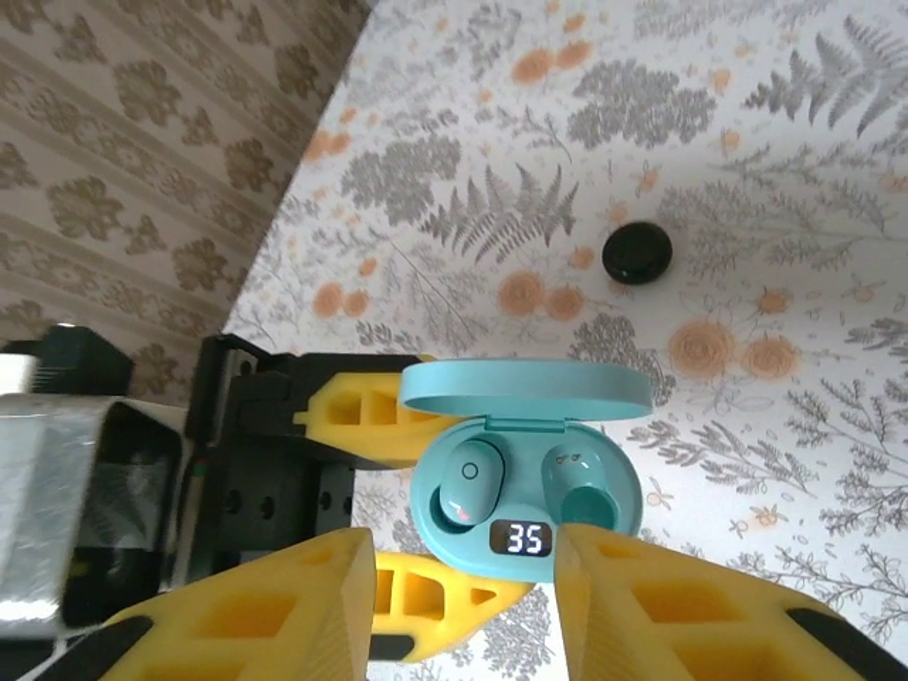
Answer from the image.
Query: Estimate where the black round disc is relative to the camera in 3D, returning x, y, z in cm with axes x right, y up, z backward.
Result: [13.0, 6.6, -39.6]
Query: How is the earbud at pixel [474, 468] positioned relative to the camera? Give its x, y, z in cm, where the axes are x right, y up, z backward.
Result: [0.4, -3.3, -14.0]
